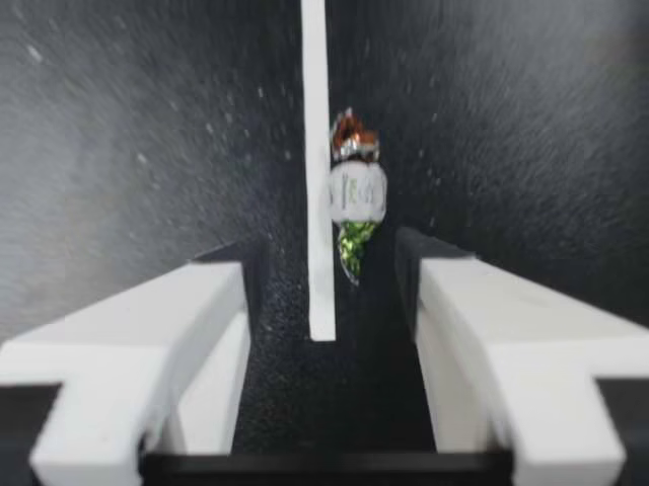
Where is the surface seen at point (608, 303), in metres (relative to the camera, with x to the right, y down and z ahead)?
(0.101, 0.018, 0.226)

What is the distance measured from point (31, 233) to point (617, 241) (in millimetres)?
208

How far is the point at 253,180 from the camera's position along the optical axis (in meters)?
0.232

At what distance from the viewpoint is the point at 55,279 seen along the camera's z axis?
22.7cm

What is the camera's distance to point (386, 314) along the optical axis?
22.2 centimetres

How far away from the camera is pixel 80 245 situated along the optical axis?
0.229 m

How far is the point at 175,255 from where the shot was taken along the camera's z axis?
0.746 ft

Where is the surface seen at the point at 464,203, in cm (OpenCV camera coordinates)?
(5.1, -1.8, 23.0)

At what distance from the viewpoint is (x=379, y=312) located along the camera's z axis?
0.222m

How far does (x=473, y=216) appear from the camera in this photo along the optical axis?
0.752ft

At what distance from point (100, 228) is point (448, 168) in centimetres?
12.6

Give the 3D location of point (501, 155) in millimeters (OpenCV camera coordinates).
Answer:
(65, -35, 233)

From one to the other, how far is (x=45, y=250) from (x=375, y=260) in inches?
4.61

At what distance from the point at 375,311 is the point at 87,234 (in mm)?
105

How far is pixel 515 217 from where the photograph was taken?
22.9 cm

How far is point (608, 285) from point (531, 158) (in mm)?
52

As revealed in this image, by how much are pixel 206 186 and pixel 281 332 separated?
5.9 centimetres

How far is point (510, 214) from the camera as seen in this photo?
22.9 centimetres
